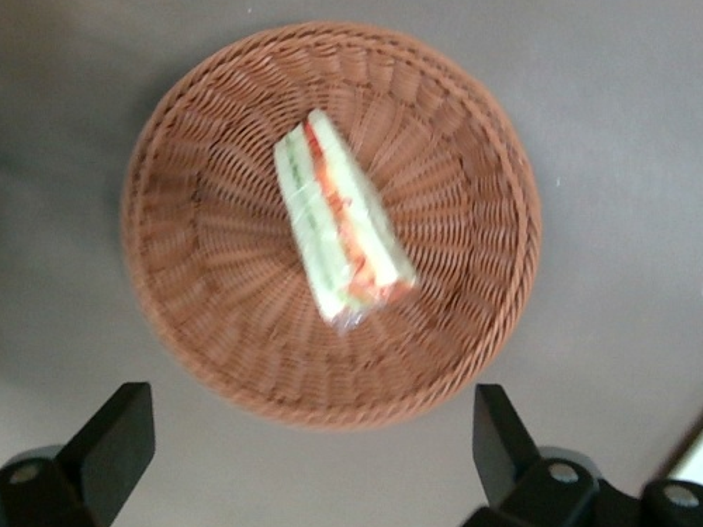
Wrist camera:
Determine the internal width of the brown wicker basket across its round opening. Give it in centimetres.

27.4 cm

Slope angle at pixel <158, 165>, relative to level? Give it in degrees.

63°

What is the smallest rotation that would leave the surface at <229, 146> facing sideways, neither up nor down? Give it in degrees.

83°

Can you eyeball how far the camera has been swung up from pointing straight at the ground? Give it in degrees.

17°

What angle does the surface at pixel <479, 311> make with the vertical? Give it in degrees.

28°

